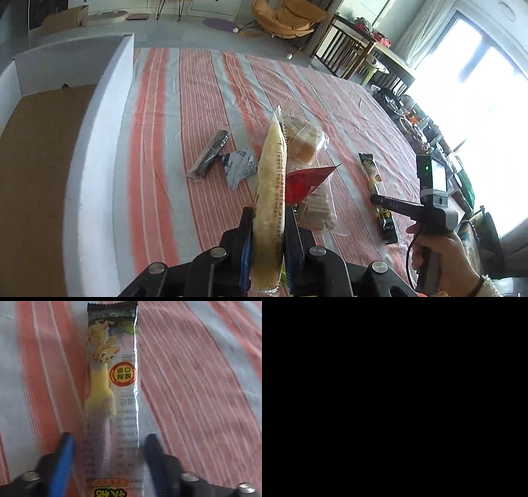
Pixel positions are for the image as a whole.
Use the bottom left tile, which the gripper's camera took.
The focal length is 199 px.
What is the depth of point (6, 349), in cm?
15.8
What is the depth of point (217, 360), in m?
0.154
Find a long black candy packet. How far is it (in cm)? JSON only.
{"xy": [112, 374], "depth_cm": 11.6}
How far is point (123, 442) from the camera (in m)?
0.103
